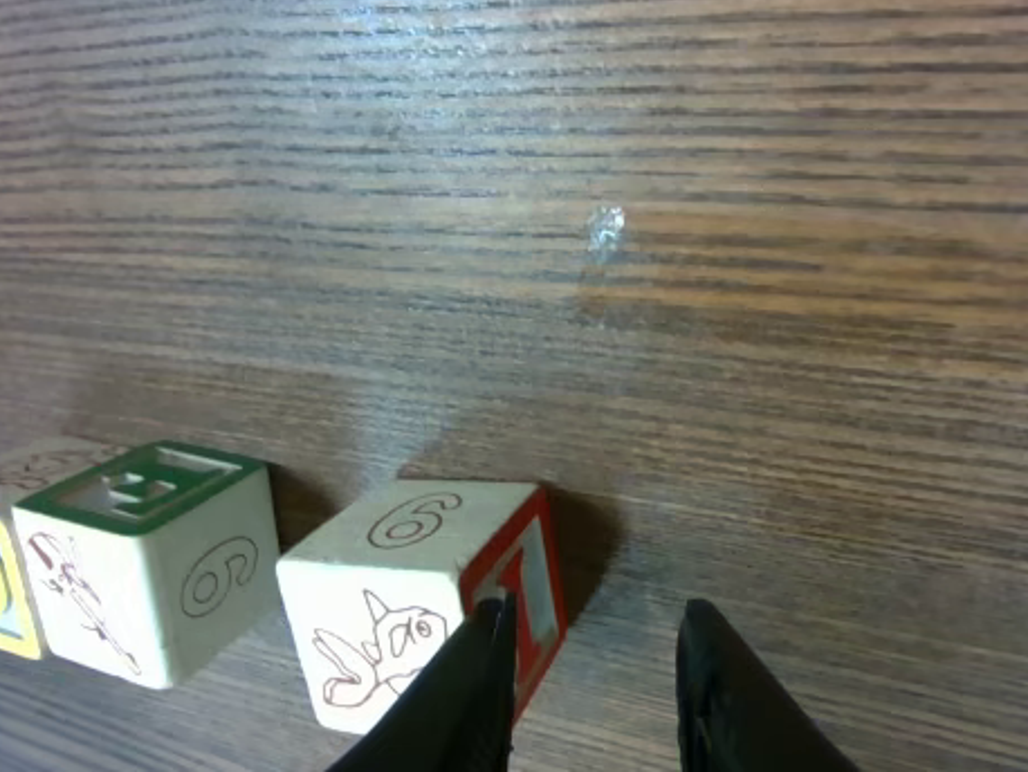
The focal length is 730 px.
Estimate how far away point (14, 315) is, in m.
0.150
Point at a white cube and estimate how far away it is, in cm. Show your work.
Pixel: (441, 544)
Edges: (291, 618), (558, 584)
Apparent size = sqrt((558 - 291)**2 + (618 - 584)**2) = 269 px
Actual size ~ 4.0 cm
Distance = focal length * actual size / apparent size = 730 * 4.0 / 269 = 10.9 cm
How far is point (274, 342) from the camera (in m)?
0.129
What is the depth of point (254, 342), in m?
0.131
